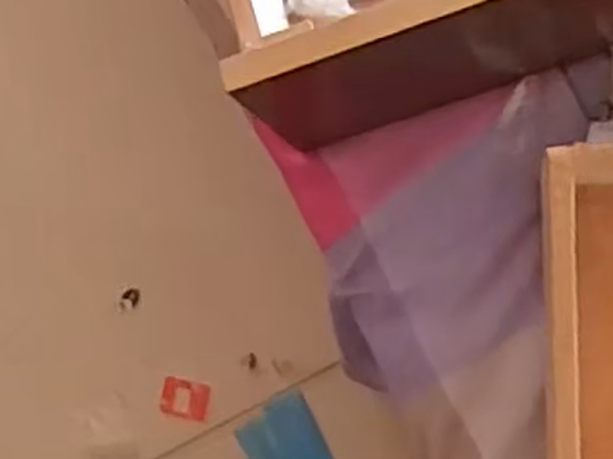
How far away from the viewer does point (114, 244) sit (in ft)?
3.79

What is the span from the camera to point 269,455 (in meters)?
1.10

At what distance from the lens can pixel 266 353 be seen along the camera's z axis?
1118mm

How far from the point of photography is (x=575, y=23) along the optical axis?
605 millimetres

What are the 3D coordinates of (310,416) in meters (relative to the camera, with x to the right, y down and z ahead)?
(0.005, 0.212, 1.095)

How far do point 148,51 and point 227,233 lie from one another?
9.53 inches

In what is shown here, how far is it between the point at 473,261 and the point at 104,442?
690 mm

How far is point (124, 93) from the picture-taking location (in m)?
1.18

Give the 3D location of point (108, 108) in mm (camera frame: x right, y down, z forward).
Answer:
(-233, -142, 1180)

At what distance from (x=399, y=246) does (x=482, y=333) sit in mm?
74

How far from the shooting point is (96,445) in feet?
3.75

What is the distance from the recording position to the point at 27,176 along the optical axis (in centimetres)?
119.3

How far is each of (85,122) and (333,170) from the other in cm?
63.4

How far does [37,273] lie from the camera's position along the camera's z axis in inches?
45.97

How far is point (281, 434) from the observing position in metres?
1.10

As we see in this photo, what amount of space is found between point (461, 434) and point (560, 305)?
175mm

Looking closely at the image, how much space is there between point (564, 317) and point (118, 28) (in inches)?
34.25

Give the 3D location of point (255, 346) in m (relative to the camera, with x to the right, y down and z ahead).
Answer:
(-0.058, 0.135, 1.120)

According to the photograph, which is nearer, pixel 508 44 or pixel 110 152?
pixel 508 44
